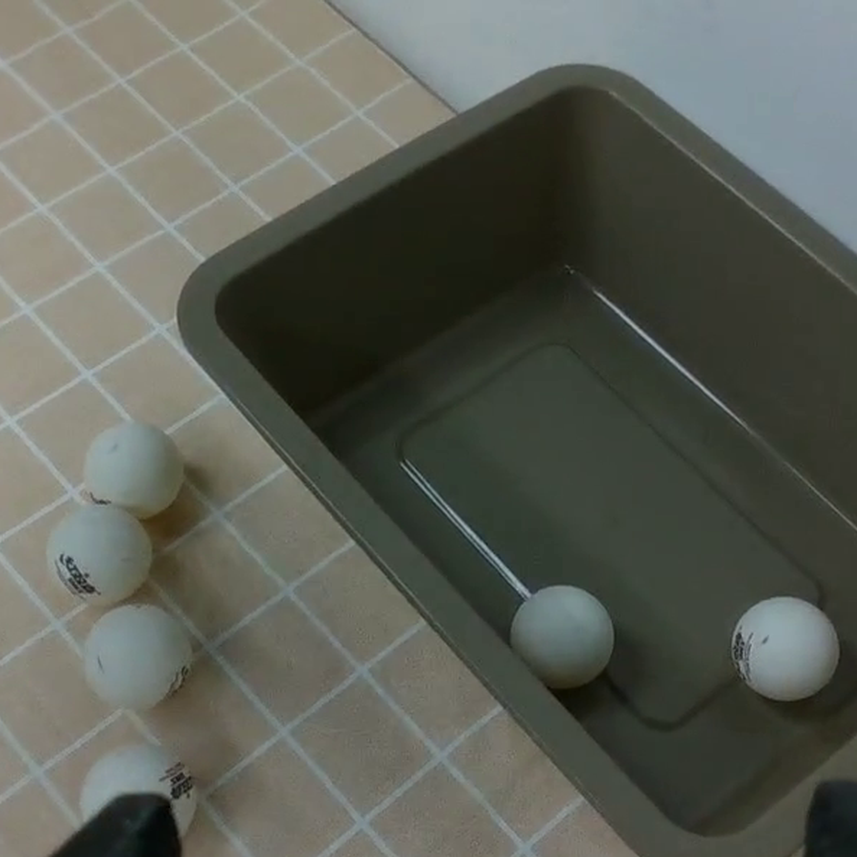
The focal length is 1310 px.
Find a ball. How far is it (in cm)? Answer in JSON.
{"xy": [561, 636], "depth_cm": 49.2}
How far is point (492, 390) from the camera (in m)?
0.586
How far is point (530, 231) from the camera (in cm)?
59.9
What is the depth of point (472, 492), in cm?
55.9
